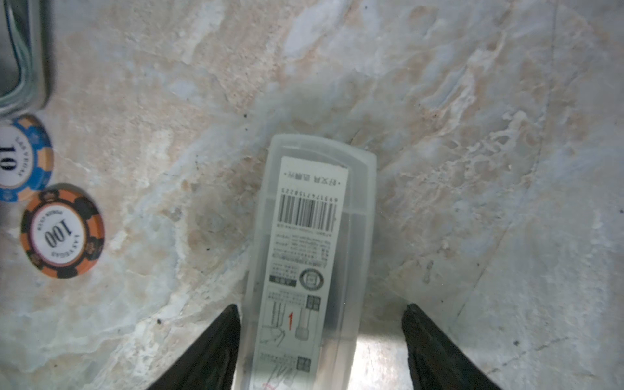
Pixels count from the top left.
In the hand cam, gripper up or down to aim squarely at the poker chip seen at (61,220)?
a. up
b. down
a.
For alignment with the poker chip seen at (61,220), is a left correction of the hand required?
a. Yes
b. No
a.
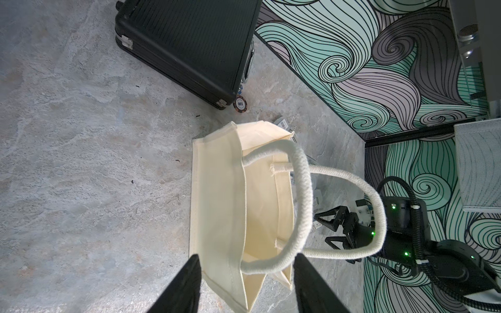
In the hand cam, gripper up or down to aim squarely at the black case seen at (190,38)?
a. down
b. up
b.
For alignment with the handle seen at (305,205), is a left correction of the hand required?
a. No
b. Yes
a.
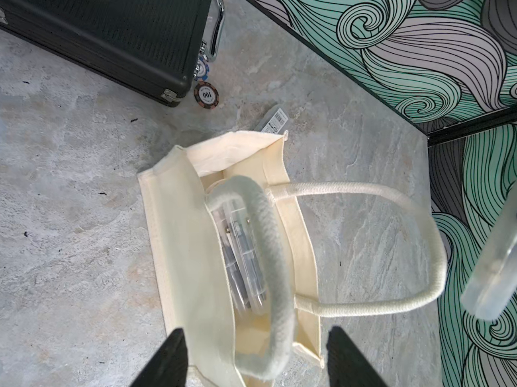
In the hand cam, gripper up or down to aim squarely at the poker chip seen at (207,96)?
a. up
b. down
a.
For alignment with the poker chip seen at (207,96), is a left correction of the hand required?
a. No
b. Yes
b.
